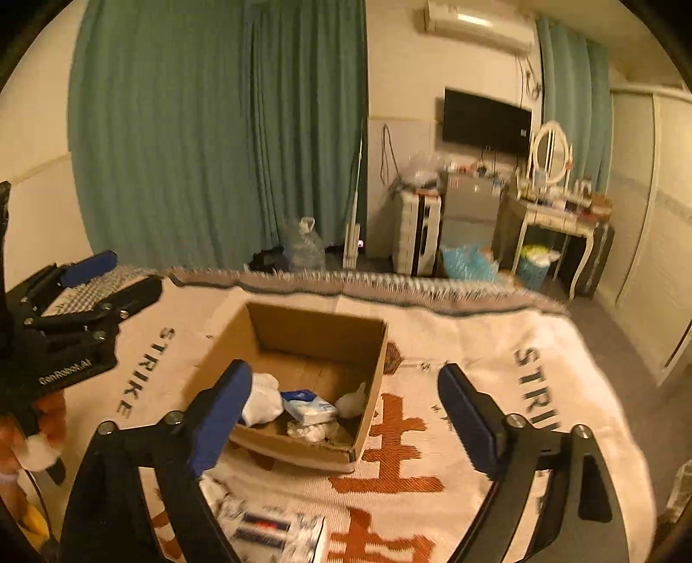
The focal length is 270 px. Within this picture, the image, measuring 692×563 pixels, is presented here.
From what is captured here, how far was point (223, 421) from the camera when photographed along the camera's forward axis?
0.292 ft

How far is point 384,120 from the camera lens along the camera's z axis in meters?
1.651

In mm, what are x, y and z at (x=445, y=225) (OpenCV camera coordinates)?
(646, -417, 1608)

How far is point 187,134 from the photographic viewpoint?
3.558ft

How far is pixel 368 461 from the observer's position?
0.296 metres

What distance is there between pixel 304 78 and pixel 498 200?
1679 millimetres

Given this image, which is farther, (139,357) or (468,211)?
(468,211)

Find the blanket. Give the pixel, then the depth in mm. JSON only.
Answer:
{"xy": [433, 433], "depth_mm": 320}

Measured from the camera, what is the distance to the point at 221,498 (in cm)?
23.5

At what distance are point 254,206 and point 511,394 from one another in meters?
2.154

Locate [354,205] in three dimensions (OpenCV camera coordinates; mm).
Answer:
(71, -650, 1990)

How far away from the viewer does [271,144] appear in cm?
184.6

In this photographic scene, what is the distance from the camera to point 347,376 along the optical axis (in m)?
0.398

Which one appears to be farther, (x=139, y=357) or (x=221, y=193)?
(x=221, y=193)

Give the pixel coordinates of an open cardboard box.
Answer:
[376,347]

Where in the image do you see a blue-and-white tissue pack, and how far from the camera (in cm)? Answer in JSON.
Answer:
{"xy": [309, 407], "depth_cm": 30.6}

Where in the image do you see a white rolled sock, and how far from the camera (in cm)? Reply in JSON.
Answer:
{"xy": [262, 401], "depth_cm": 30.8}

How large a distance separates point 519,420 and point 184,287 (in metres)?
0.706

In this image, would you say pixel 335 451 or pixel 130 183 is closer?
pixel 335 451

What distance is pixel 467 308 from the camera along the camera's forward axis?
0.523 meters

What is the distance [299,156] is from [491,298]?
6.108 feet
